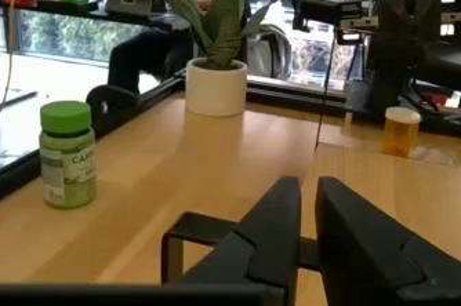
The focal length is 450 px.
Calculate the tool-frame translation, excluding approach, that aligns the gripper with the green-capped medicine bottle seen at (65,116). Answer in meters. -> left by 0.196 m; down by 0.079 m
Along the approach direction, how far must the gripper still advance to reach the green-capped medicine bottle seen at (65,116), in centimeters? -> 28.6 cm
